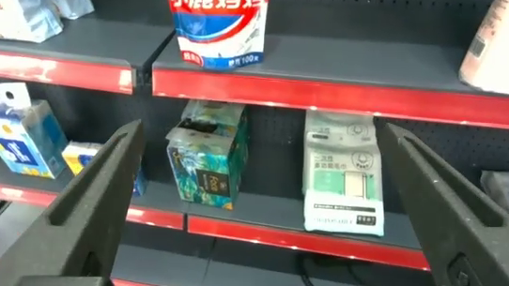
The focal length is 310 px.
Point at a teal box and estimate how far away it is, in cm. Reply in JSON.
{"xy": [22, 131], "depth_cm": 68.5}
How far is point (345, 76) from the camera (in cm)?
42.7
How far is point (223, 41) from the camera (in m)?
0.425
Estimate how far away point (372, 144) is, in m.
0.738
